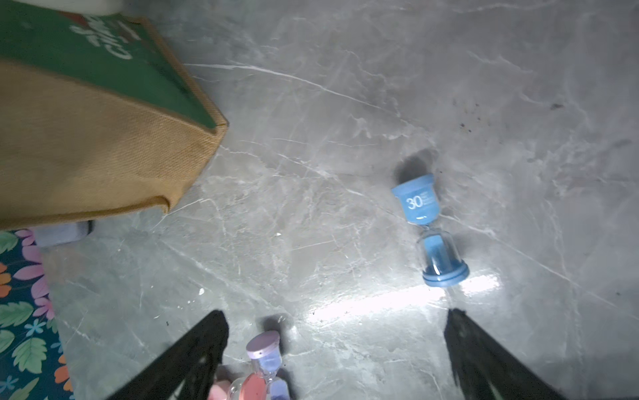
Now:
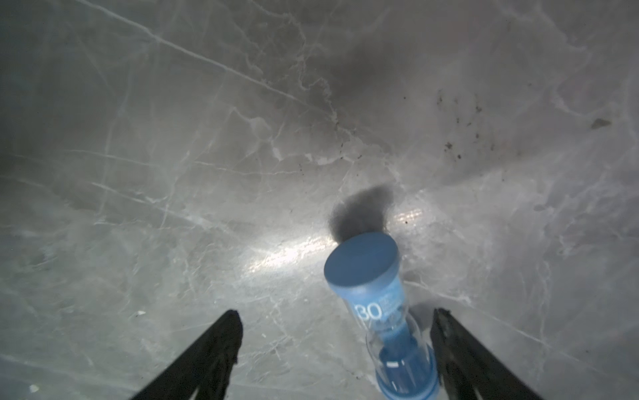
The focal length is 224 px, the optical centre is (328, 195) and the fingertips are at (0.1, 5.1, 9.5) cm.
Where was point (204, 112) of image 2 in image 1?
[337, 117]
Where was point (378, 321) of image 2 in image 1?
[422, 223]
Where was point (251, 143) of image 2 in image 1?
[356, 130]
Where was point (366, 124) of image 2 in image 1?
[415, 117]
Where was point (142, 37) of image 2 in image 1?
[318, 89]
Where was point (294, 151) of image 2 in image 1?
[377, 133]
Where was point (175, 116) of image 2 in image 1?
[323, 120]
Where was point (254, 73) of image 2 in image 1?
[362, 98]
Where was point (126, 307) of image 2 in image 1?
[272, 229]
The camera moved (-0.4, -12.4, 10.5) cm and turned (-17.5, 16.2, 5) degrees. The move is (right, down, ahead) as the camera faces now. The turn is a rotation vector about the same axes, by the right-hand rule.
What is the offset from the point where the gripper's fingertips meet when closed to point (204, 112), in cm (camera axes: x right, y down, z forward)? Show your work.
In image 1: (337, 117)
Lens distortion: small, but non-square pixels can throw off triangulation
Depth by eye ≈ 12.9 cm
Right of the camera ≈ -7.2 cm
Down from the camera ≈ -4.5 cm
Offset = (right, down, depth) - fingertips = (-7.2, -4.5, 12.9) - (0.1, 5.1, 9.5) = (-7.3, -9.6, 3.4) cm
Between the fingers? no
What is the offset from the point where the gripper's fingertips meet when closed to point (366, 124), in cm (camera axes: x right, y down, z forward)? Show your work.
In image 1: (415, 117)
Lens distortion: small, but non-square pixels can throw off triangulation
Depth by eye ≈ 12.6 cm
Right of the camera ≈ 2.1 cm
Down from the camera ≈ -3.7 cm
Offset = (right, down, depth) - fingertips = (2.1, -3.7, 12.6) - (0.1, 5.1, 9.5) = (2.0, -8.8, 3.1) cm
Between the fingers? no
